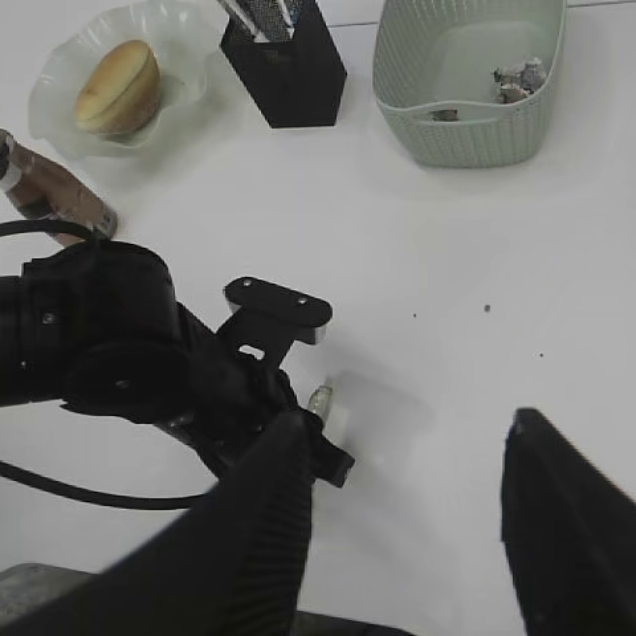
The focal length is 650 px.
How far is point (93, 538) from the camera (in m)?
0.520
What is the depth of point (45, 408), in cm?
58.5
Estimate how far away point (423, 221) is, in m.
0.578
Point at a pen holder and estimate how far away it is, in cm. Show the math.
Pixel: (294, 78)
Edges: (246, 88), (335, 49)
Apparent span = √((335 − 246)² + (88 − 49)²) = 97 px
True span ≈ 9.5 cm
Depth = focal length × true span ÷ apparent span = 650 × 9.5 ÷ 97 = 63.7 cm
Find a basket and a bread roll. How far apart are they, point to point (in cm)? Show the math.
Basket: pixel (439, 47), depth ≈ 66.5 cm
Bread roll: pixel (118, 100), depth ≈ 67.3 cm
Gap across the image ≈ 33.3 cm
Depth gap = 67.3 − 66.5 = 0.8 cm
Distance = √(gap across the image² + depth gap²) = √(33.3² + 0.8²) = 33.3 cm
